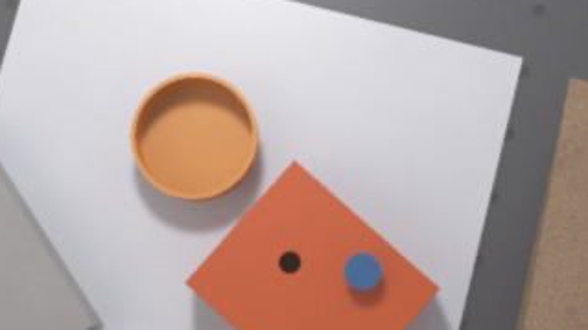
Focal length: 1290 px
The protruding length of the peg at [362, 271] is 0.5 inches.
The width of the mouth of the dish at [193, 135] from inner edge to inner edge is 2.9 inches.
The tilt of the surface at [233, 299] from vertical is 90 degrees.
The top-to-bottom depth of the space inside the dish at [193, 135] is 0.9 inches.
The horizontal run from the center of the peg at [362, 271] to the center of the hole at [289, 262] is 1.7 inches.
